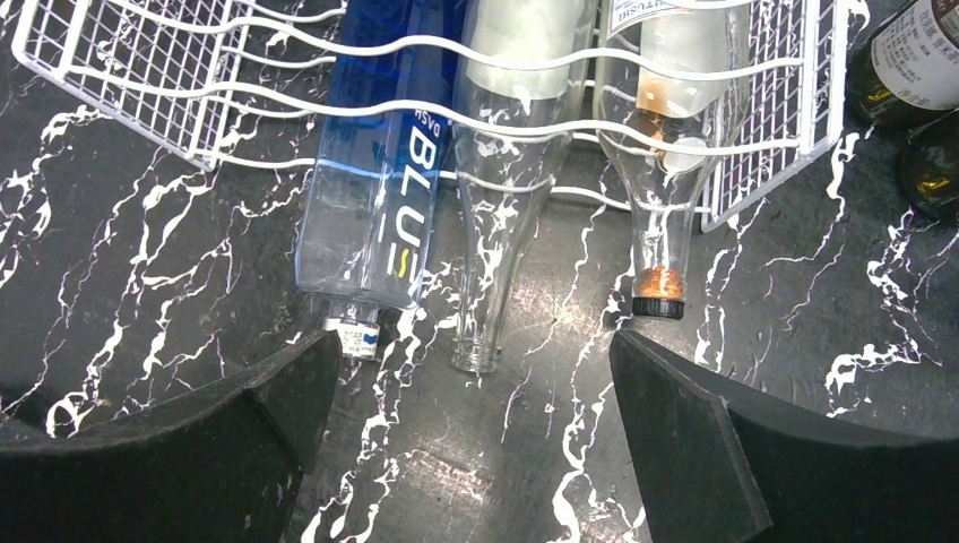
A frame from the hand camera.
[request] Going sideways, which direction moves the gripper toward the label: right or left?
a) left
b) right
[reply] b
[request] Along the horizontal axis, is the wine bottle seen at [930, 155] to the left of the gripper?
a) No
b) Yes
[reply] a
[request] On screen, must the label move down or up to reach the wine bottle?
a) up
b) down
[reply] b
